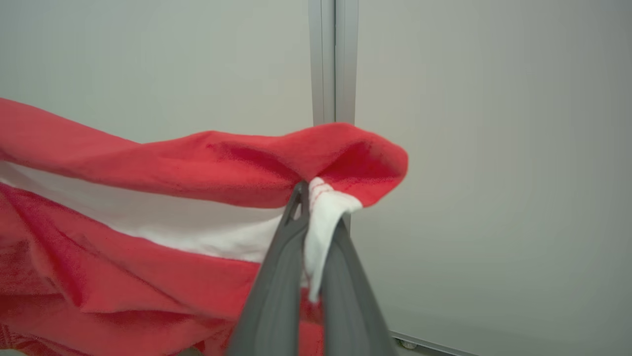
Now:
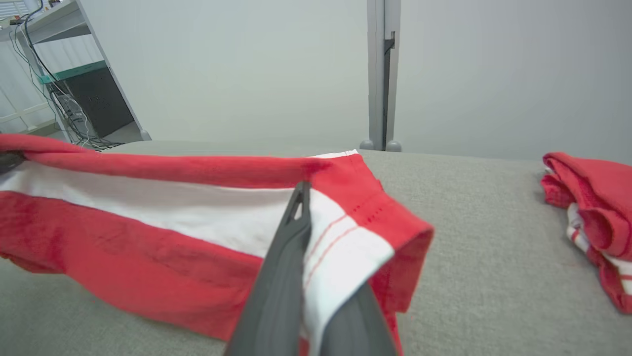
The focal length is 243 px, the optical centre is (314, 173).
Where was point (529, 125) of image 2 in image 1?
[497, 270]
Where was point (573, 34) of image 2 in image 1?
[549, 180]
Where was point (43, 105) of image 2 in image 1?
out of view
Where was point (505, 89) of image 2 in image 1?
[469, 229]
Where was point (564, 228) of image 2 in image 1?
out of view
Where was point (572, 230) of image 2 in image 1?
out of view
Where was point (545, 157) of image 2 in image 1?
out of view
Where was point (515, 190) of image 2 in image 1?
out of view
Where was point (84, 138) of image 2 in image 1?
out of view
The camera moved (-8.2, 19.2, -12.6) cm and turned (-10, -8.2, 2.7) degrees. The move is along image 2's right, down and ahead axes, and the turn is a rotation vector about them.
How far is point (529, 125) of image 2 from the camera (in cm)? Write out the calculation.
Same point in image 1: (497, 270)
Lens distortion: too large to triangulate
Depth ≈ 52.5 cm
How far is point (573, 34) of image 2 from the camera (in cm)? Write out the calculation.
Same point in image 1: (549, 180)
Lens distortion: too large to triangulate
Depth ≈ 42.0 cm
